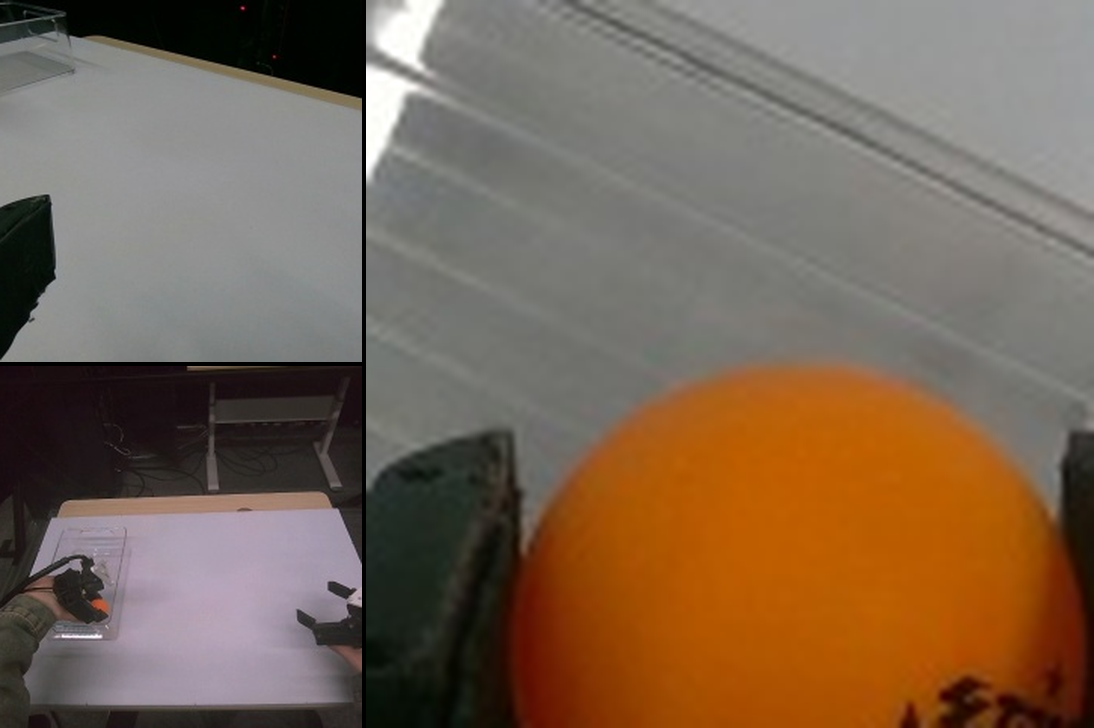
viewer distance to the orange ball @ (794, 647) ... 8 cm
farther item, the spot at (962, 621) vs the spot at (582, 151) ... the spot at (582, 151)
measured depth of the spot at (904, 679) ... 8 cm
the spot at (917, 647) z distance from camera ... 8 cm
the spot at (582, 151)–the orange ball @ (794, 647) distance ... 10 cm
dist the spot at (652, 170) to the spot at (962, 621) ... 10 cm
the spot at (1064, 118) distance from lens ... 17 cm
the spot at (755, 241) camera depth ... 17 cm
